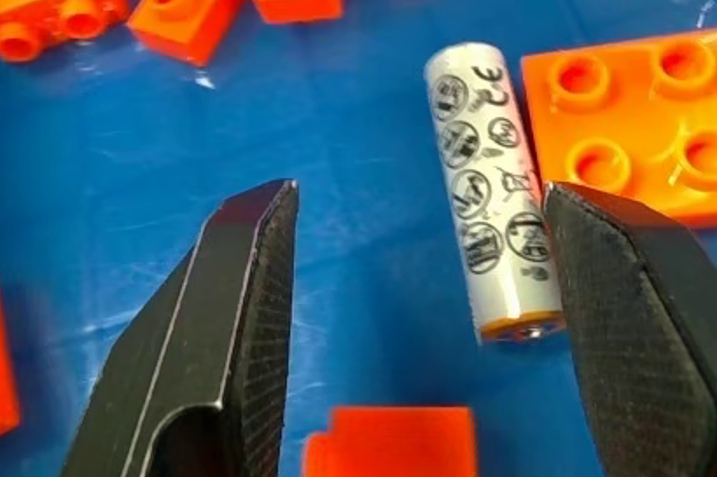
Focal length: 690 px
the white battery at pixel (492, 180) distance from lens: 0.114 meters.
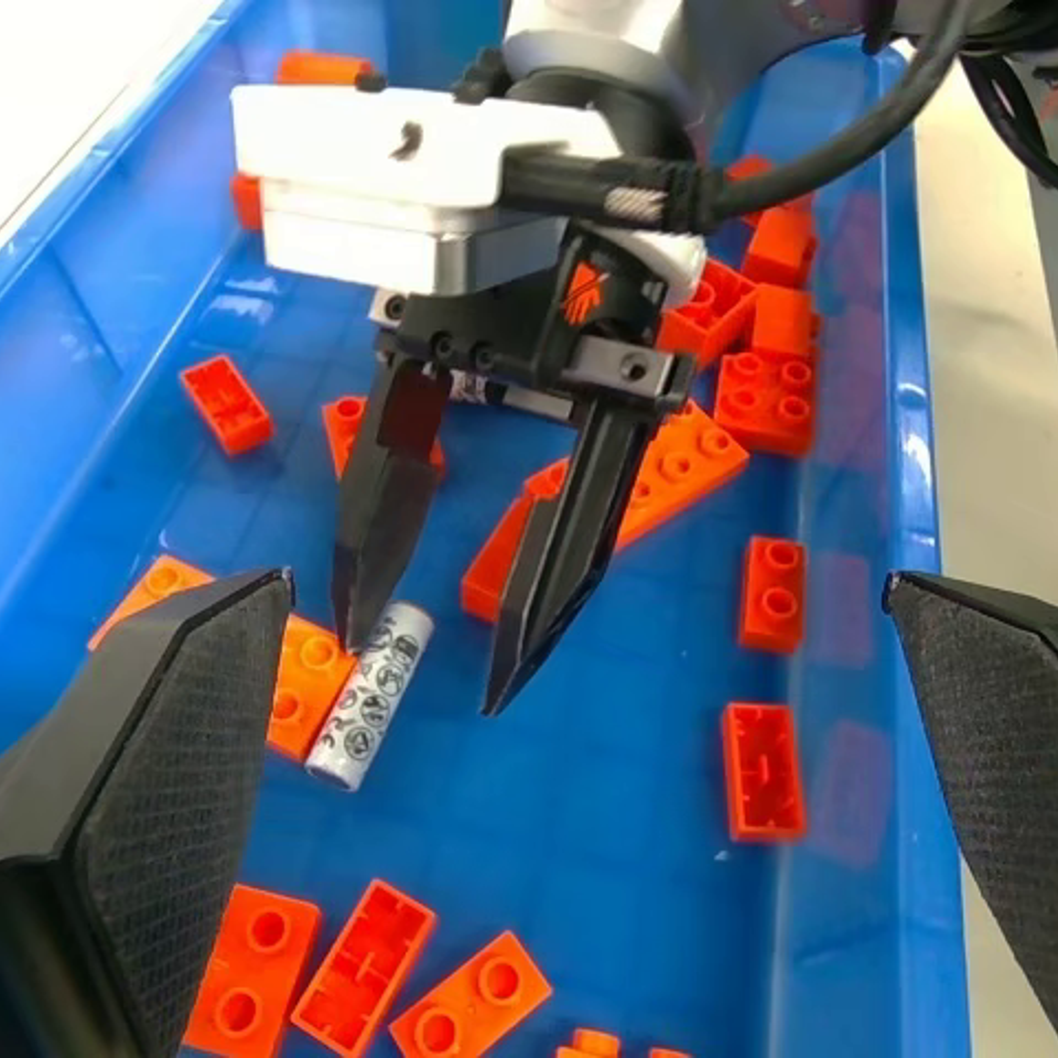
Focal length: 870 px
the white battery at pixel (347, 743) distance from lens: 0.201 meters.
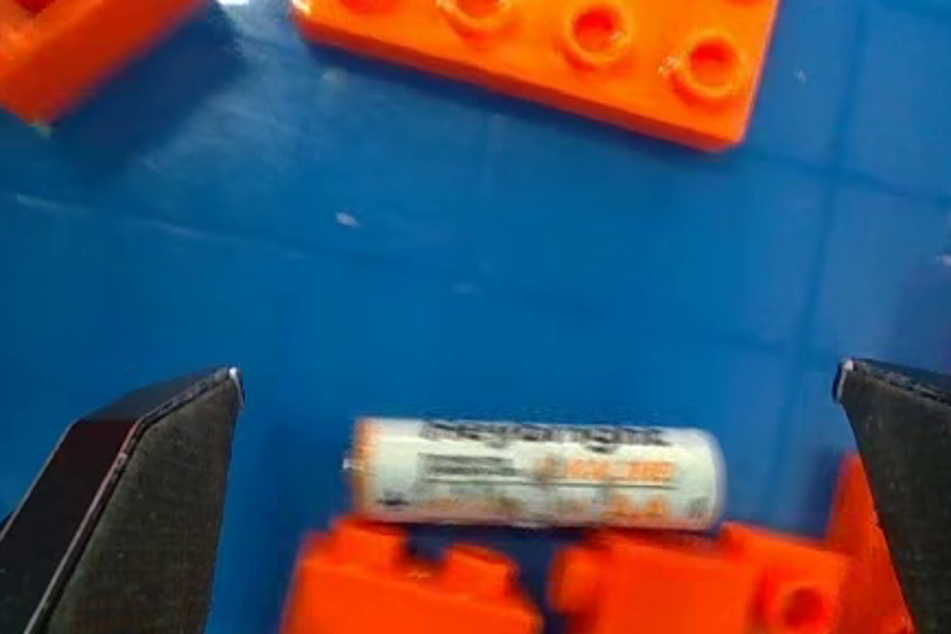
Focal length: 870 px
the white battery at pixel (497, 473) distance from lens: 0.111 meters.
